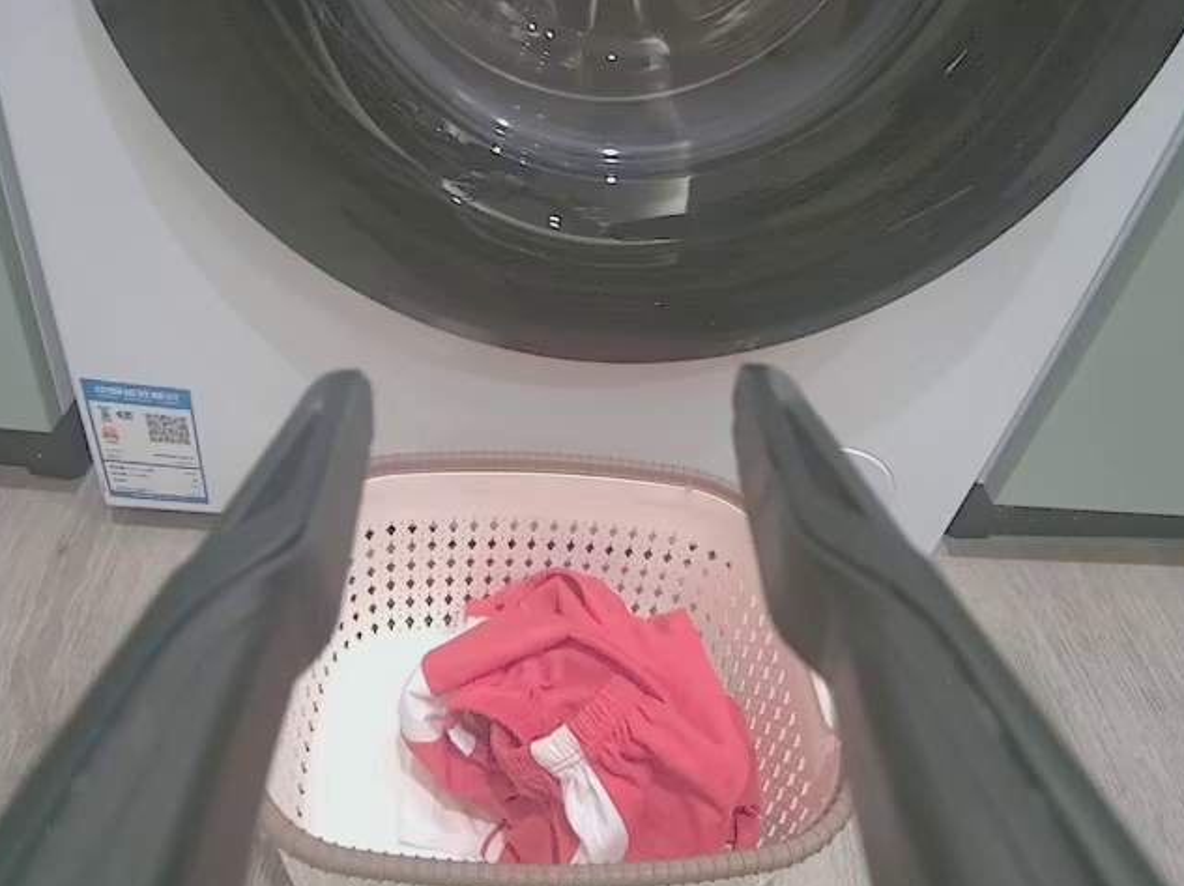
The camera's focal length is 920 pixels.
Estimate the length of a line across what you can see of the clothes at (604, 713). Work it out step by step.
Actual size ≈ 18.5 cm
Edges: (399, 724), (739, 707)
Size in pixels = √((739 − 399)² + (724 − 707)²) = 340 px
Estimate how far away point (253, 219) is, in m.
0.461
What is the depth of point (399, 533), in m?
0.571
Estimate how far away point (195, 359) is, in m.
0.559
